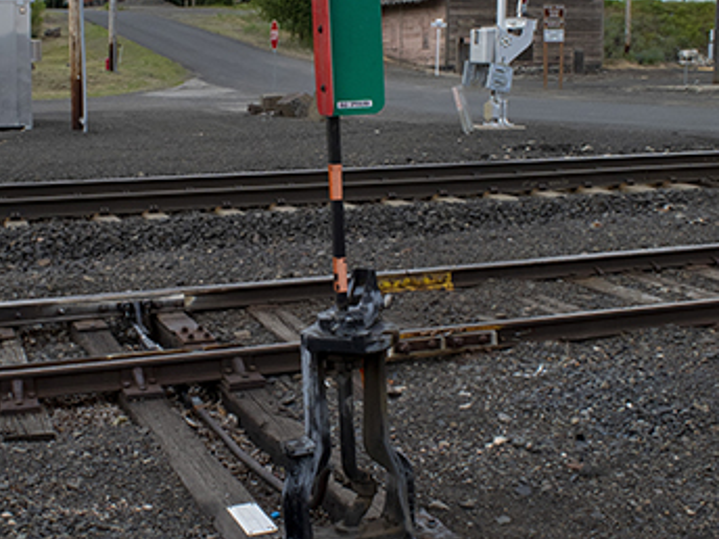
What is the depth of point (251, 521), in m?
3.844
